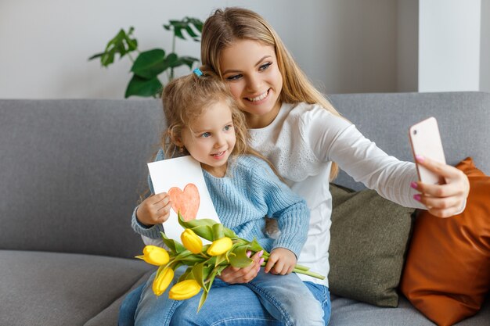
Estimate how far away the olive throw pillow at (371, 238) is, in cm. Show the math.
Opposite edges: (371, 190), (371, 304)
Physical size ≈ 32.2 cm
Size in pixels = 304 − 190 = 114 px
Focal length ≈ 560 px
Distance from the camera = focal length × physical size / size in pixels = 560 × 32.2 / 114 = 158.2 cm
